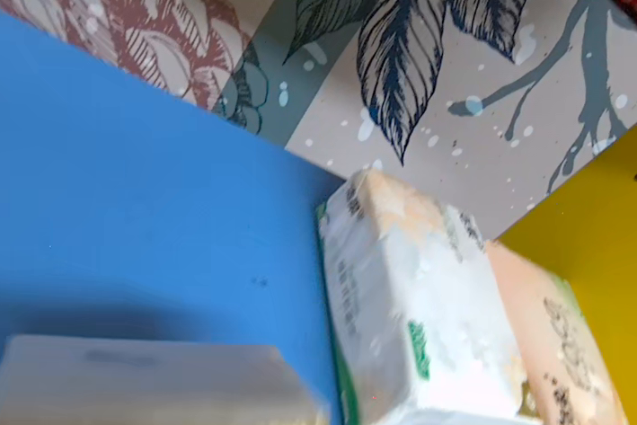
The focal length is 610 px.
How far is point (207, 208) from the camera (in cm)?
31.2
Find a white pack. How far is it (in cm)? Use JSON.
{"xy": [428, 355], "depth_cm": 27.3}
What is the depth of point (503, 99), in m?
0.683
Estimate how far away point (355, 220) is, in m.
0.328
